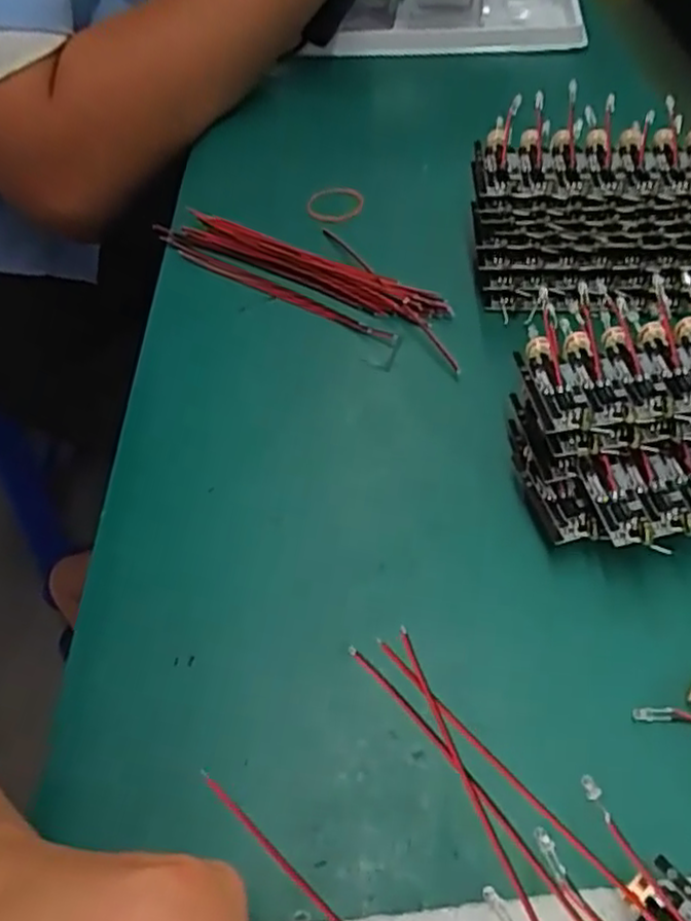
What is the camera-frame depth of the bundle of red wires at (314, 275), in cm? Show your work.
Edge pixels: (154, 228), (446, 348)
True size parallel to the image plane ≈ 15.8 cm
Size in pixels = sqrt((446 - 154)^2 + (348 - 228)^2) = 316 px
Focal length ≈ 730 px
Distance = focal length * true size / size in pixels = 730 * 15.8 / 316 = 36.5 cm
